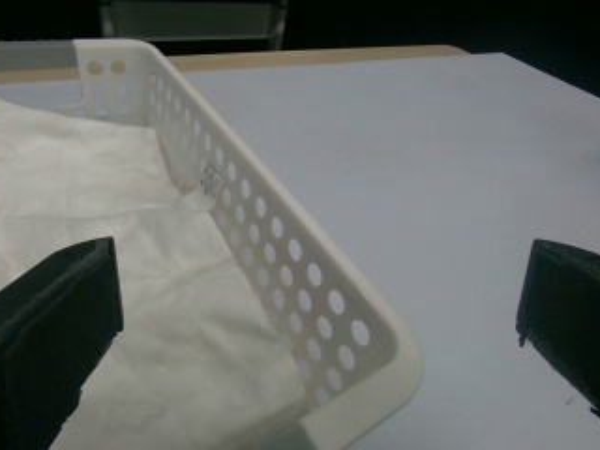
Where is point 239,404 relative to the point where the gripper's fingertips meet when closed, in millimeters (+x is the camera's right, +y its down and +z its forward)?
(-27, 57, 31)

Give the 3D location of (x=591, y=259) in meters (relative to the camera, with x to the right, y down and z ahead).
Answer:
(0.053, 0.006, 0.076)

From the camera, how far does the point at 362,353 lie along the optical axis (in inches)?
5.44

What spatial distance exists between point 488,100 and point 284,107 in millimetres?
280

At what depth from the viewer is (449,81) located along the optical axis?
0.54 m

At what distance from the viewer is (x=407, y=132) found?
0.41m

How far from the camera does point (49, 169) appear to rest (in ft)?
0.75

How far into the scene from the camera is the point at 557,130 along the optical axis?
488 millimetres

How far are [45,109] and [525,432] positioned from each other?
1.048ft

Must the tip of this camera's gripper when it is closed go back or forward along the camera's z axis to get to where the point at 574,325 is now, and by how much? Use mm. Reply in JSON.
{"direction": "back", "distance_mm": 39}

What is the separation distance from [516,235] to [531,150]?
0.16 metres

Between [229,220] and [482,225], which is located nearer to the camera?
[229,220]

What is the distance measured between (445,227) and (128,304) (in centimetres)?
22.7

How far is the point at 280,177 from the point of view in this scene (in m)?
0.31

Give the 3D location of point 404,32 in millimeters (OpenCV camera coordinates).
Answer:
(389, -723, 1542)

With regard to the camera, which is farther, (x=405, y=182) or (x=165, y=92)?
(x=405, y=182)

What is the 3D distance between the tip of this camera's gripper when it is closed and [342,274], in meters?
0.03

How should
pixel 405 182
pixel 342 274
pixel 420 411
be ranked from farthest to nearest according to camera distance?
pixel 405 182
pixel 420 411
pixel 342 274

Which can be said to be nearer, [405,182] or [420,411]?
[420,411]

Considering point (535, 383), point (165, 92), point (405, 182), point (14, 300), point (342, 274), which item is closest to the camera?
point (14, 300)

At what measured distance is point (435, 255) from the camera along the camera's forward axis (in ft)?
0.91

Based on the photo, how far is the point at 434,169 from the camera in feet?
1.19

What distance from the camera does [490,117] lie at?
0.48m

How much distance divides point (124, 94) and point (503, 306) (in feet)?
0.92

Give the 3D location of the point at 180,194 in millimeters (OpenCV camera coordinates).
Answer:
(-68, -18, 229)

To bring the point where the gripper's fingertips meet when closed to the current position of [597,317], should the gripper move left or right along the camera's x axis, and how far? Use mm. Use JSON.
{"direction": "right", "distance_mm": 46}

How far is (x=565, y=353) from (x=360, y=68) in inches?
19.44
